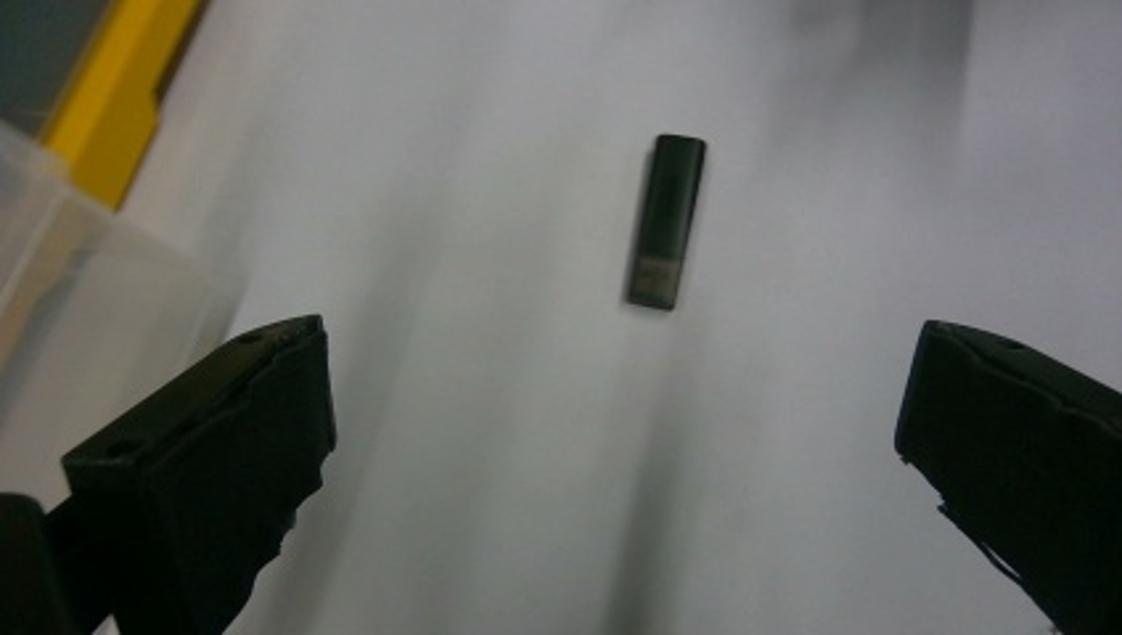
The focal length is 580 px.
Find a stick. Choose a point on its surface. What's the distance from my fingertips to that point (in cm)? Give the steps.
Where the fingertips would meet: pixel (610, 356), depth ≈ 11.4 cm
Stick: pixel (668, 223), depth ≈ 19.0 cm
Ahead = object depth - fingertip depth = 19.0 - 11.4 = 7.6 cm
Right of the fingertips ≈ 2.6 cm
Down from the fingertips ≈ -3.9 cm
Total distance = √(ahead² + right² + down²) = √(7.6² + 2.6² + (-3.9)²) = 8.9 cm
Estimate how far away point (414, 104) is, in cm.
22.2
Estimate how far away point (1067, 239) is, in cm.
18.8
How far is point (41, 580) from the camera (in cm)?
4.8
